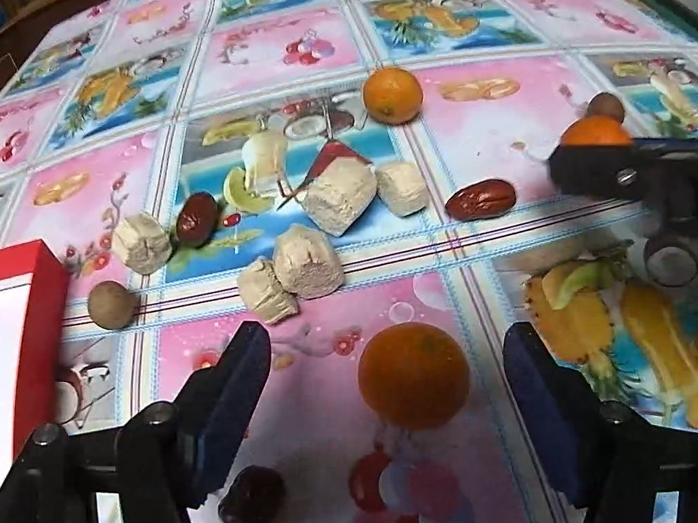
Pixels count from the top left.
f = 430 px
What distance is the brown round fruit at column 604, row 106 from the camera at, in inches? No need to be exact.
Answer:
8in.
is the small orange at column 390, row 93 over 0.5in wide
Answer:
Yes.
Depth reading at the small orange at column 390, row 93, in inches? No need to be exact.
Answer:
8in.
